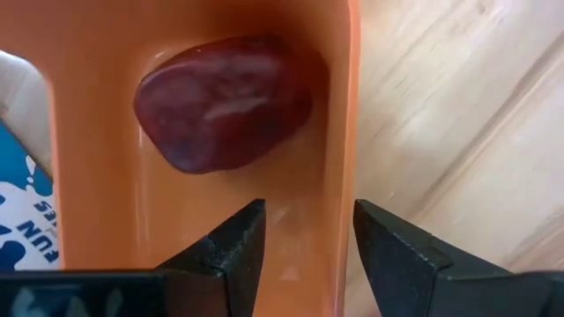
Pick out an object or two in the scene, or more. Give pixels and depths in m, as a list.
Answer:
- red fruit (225,100): 0.121 m
- orange bin (97,35): 0.145 m

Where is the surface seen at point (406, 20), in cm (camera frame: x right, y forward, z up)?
(6.4, 14.9, 7.4)

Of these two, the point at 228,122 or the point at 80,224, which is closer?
the point at 228,122

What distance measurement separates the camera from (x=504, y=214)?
153 millimetres

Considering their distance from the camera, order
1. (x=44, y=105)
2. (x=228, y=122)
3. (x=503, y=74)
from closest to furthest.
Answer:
(x=228, y=122) < (x=503, y=74) < (x=44, y=105)

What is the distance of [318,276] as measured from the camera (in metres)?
0.174

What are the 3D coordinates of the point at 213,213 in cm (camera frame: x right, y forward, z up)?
(-4.5, 18.2, -3.3)

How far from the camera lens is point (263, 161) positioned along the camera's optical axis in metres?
0.171

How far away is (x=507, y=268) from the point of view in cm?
15.7

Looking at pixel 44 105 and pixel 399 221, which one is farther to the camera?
pixel 44 105

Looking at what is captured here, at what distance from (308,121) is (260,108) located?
44 millimetres

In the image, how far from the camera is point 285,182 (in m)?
0.170

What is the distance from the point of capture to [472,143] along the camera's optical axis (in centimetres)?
15.2

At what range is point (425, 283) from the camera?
0.201 ft

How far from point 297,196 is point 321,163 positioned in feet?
0.081

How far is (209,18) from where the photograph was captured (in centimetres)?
15.1

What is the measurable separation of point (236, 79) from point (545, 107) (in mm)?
155

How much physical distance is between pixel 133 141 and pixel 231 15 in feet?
0.329
